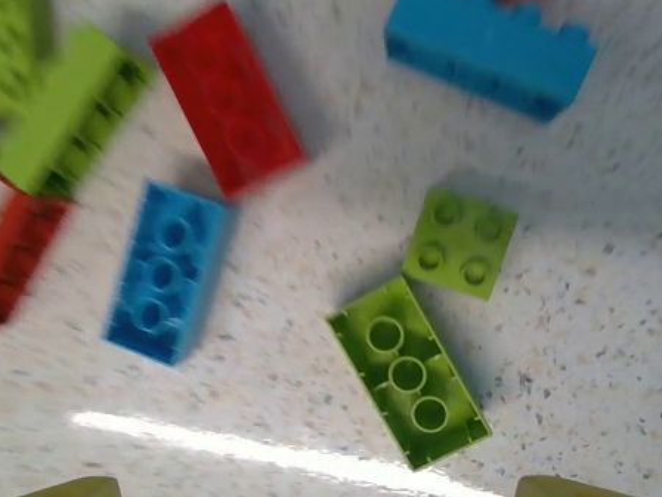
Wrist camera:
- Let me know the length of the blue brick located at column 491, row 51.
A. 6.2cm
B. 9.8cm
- A
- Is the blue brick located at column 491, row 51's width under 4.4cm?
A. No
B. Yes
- B
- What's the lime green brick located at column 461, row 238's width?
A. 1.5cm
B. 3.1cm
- B
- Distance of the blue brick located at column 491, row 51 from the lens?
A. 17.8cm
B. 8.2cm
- A
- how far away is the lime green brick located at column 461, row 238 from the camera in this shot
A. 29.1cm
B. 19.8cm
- B
